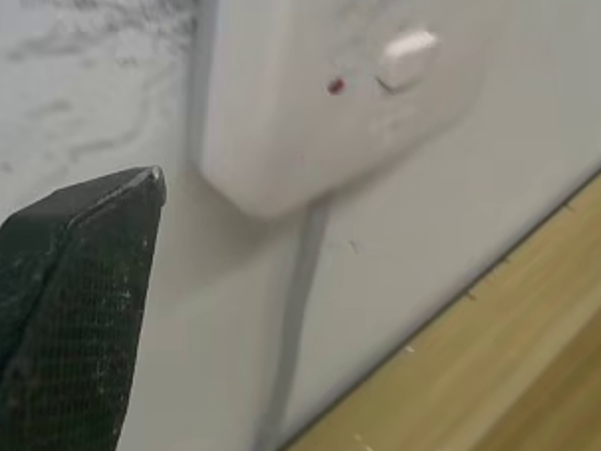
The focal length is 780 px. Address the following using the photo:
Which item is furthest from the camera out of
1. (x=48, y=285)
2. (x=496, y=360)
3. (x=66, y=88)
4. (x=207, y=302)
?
(x=496, y=360)

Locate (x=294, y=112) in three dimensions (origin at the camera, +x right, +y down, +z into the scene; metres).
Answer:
(-0.002, -0.023, 0.160)

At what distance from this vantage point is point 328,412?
35.9 cm

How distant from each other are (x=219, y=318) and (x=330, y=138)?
88 millimetres

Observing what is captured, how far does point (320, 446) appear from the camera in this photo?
0.339 m

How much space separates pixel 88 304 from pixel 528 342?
0.329 meters

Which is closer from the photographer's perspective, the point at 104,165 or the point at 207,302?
the point at 104,165

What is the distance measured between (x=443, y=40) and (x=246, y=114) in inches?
2.21

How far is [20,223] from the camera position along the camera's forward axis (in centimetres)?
8.1

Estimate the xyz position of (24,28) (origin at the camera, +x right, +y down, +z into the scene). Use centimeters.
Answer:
(-4.7, -3.4, 13.4)

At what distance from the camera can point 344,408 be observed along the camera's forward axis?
0.353 metres

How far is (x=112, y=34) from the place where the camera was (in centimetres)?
14.7

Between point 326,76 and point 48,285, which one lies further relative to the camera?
point 326,76

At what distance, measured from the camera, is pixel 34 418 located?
0.070 meters

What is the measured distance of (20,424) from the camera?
6.8 cm

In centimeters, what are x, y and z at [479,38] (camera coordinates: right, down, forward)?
(4.5, -4.7, 19.4)

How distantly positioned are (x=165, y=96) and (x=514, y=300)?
0.276 m

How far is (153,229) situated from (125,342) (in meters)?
0.017

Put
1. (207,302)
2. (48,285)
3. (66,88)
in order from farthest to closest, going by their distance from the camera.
1. (207,302)
2. (66,88)
3. (48,285)

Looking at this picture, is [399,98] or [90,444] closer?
[90,444]

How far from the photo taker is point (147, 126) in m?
0.168

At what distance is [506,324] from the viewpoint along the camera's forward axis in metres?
0.387

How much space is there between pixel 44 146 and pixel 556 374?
11.19 inches
